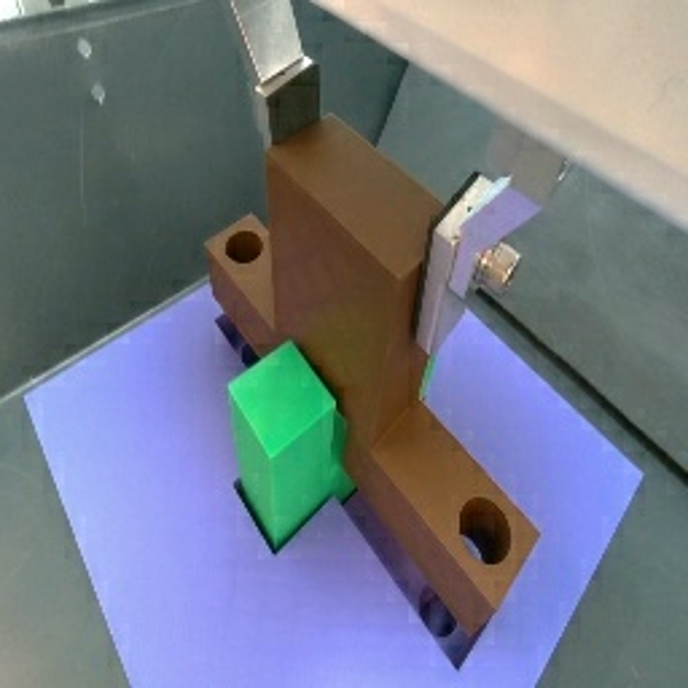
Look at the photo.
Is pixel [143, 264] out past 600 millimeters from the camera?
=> Nope.
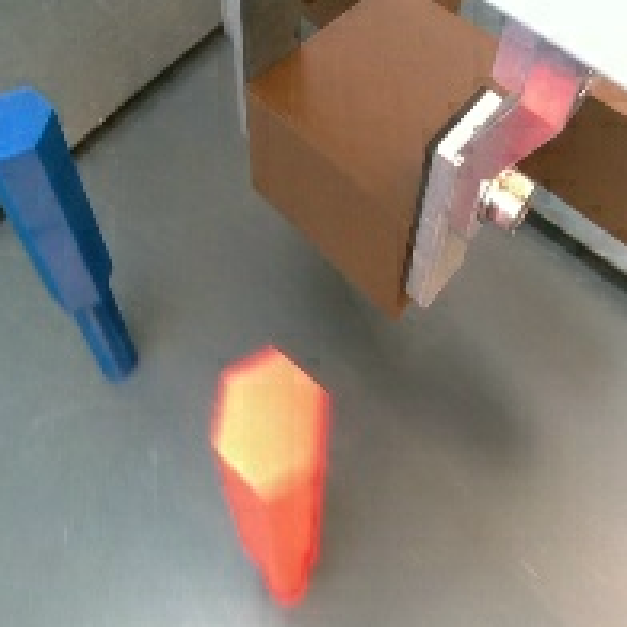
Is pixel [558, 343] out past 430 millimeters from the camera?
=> Nope.
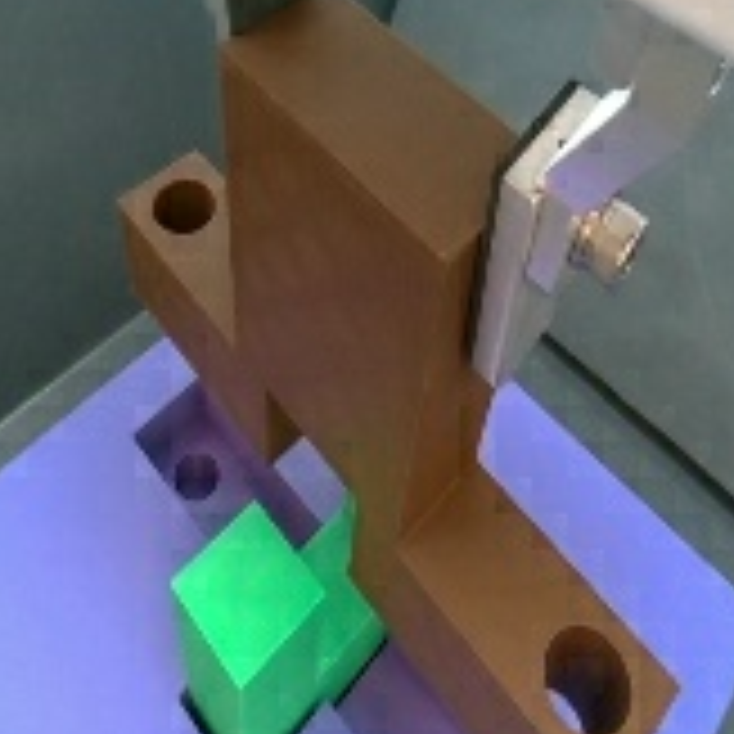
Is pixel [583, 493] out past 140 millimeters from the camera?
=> Yep.
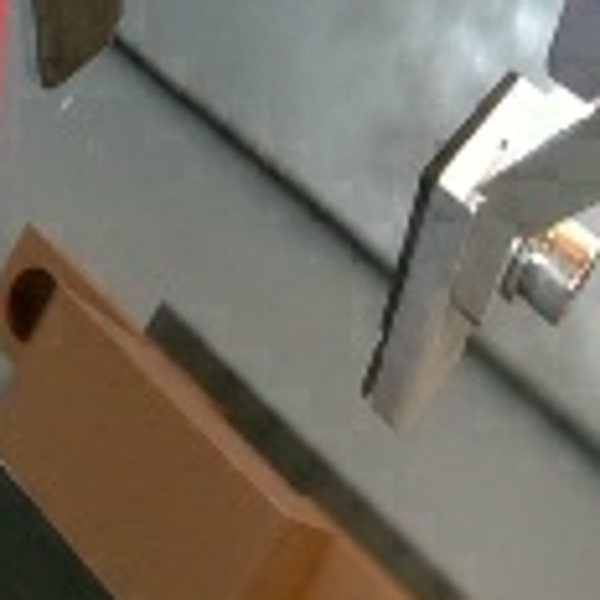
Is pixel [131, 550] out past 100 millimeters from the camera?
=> Yep.
